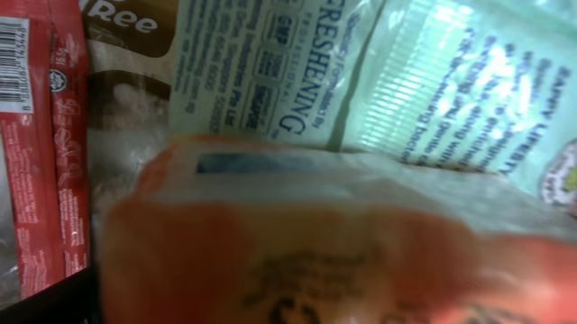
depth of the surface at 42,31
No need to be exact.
About 0.10m from the camera.
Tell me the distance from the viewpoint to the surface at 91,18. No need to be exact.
Close to 0.11m.
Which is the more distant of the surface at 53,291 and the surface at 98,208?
I'd go with the surface at 98,208.
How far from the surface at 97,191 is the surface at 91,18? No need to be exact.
Just about 0.07m.
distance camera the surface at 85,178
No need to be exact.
Roughly 0.12m.
